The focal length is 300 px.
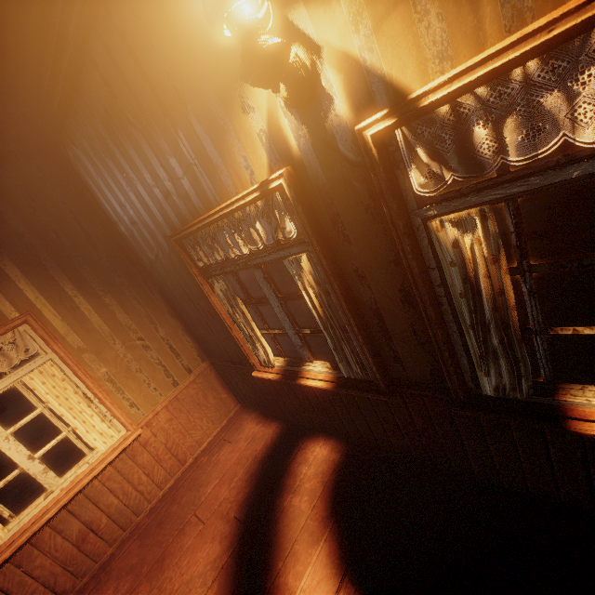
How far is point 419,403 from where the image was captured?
6.75ft

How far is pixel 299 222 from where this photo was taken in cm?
173

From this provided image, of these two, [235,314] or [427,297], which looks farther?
[235,314]

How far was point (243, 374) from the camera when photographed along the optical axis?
11.8 ft

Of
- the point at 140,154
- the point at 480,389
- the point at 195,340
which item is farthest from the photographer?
the point at 195,340

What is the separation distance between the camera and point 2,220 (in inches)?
108

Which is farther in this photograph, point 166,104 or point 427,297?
point 166,104

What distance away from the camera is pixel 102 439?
309 centimetres

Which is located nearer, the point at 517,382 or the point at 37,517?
the point at 517,382

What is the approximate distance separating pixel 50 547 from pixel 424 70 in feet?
14.8

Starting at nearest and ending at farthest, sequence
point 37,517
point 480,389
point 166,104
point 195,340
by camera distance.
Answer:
point 480,389 < point 166,104 < point 37,517 < point 195,340

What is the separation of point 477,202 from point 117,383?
367 cm

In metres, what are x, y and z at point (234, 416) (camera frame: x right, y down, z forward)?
(-0.87, 1.66, 4.14)

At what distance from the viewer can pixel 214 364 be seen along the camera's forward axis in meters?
3.99

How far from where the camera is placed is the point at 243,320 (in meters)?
2.81

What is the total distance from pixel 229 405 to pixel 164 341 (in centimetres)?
129

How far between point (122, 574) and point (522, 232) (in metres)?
4.19

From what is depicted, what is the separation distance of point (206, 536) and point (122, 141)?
353 centimetres

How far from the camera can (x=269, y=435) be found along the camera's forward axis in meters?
3.52

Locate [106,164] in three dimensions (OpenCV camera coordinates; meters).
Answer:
(-1.76, -1.23, 2.74)

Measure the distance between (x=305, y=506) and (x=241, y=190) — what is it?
262 cm

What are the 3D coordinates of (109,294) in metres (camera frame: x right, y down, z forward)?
(-2.08, -0.04, 3.29)

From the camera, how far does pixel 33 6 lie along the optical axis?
1.80 m
